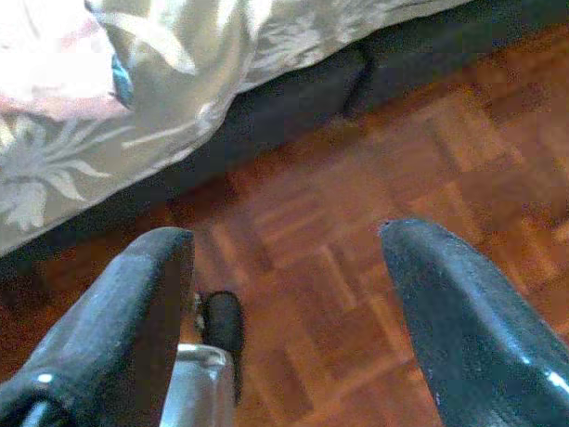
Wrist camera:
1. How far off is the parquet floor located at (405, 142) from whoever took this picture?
0.766 m
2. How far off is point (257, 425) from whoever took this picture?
0.719 m
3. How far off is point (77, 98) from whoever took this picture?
0.288 m
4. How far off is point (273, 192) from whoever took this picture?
0.734 m
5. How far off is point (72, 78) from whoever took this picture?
0.279 m
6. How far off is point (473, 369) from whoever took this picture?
0.062 m
